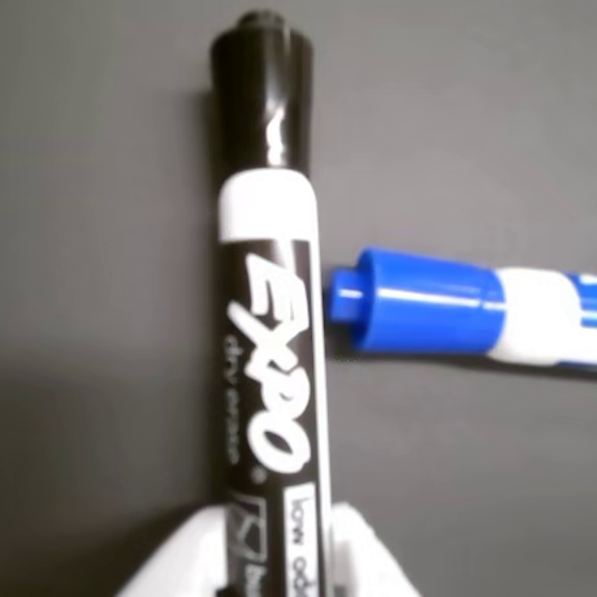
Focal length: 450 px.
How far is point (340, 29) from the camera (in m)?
0.098
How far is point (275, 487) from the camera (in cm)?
7.4
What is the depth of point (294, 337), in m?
0.075
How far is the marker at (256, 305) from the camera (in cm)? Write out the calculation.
Real size ≈ 1.7 cm
Opposite edges: (222, 307), (321, 303)
Size in the image = √((321 - 222)² + (307 - 303)²) = 99 px
Distance = focal length × real size / size in the image = 450 × 1.7 / 99 = 7.7 cm
